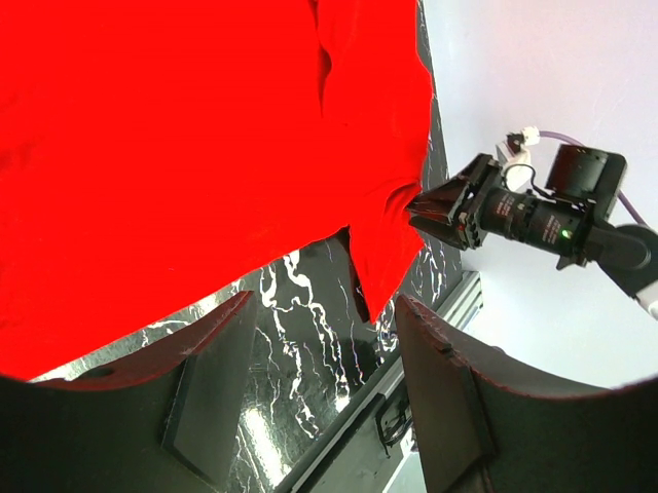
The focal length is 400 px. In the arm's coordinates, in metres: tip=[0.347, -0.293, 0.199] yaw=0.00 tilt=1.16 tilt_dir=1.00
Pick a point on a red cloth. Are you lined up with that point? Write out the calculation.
Red cloth: pixel (188, 141)
Spot straight below the gripper: (110, 280)
Gap right in the picture: about 0.053 m
Gap up in the picture: about 0.105 m
Picture right, in the arm's axes = (cos(yaw), sin(yaw)) = (cos(0.00), sin(0.00)) = (1.000, 0.000)
Picture up, in the arm's axes = (-sin(yaw), cos(yaw)) = (0.000, 1.000)
Move = gap right * picture right + gap up * picture up = 0.053 * (1.000, 0.000) + 0.105 * (0.000, 1.000) = (0.053, 0.105) m
New position = tip + move = (0.347, -0.293) + (0.053, 0.105) = (0.400, -0.188) m
Distance to move = sqrt(0.053^2 + 0.105^2) = 0.118 m
Lined up (within 0.02 m)? 0.118 >= 0.02, so no
